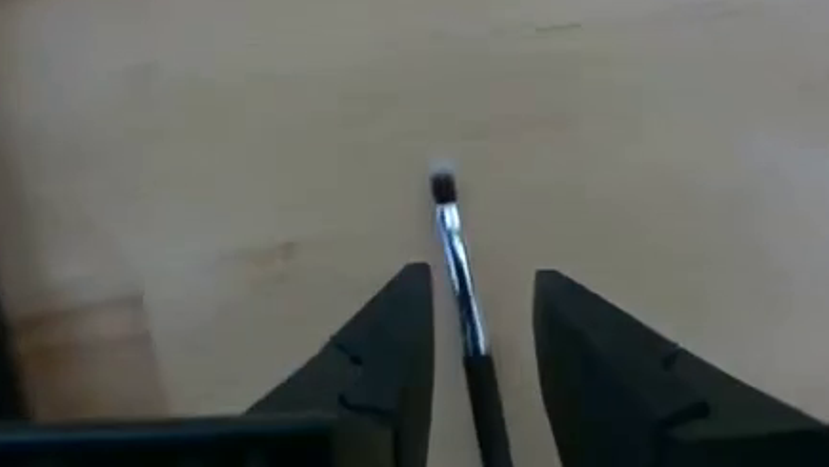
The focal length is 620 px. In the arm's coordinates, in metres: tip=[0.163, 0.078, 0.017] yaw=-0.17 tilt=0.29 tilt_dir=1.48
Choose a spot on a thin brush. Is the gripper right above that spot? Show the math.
Thin brush: at (467, 313)
Spot straight below the gripper: (484, 269)
Gap right in the image ~ -0.003 m
Gap up in the image ~ -0.010 m
Image right, in the arm's axes = (cos(yaw), sin(yaw)) = (cos(-0.17), sin(-0.17)) = (0.986, -0.169)
Image up, in the arm's axes = (-sin(yaw), cos(yaw)) = (0.169, 0.986)
Move = gap right * image right + gap up * image up = -0.003 * (0.986, -0.169) + (-0.010) * (0.169, 0.986) = (-0.005, -0.009) m
Target = tip + move = (0.163, 0.078) + (-0.005, -0.009) = (0.158, 0.069) m
Length of the move = sqrt((-0.005)**2 + (-0.009)**2) = 0.010 m
Lined up (within 0.02 m)? 0.010 < 0.02, so yes
